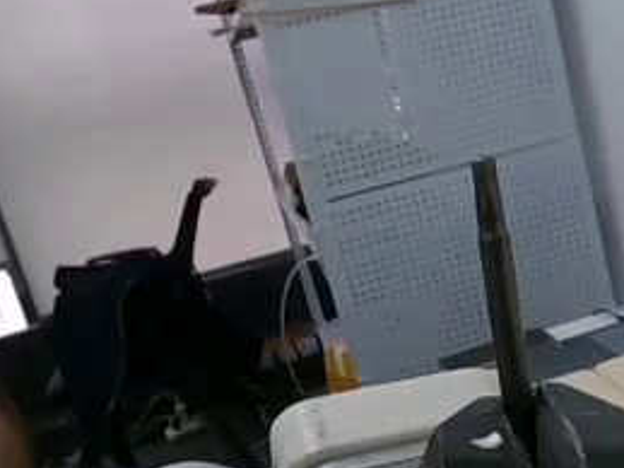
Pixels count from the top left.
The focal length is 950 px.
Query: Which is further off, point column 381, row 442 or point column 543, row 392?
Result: My answer is point column 381, row 442.
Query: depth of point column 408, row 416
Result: About 0.18 metres.
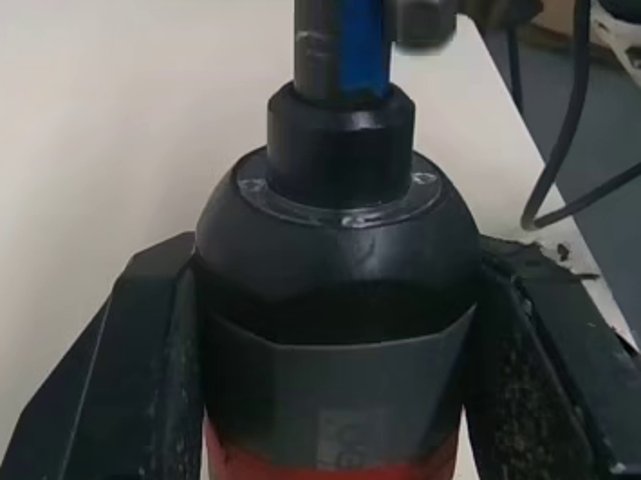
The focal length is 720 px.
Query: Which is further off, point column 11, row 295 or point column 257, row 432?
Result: My answer is point column 11, row 295.
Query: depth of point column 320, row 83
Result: About 0.07 metres.
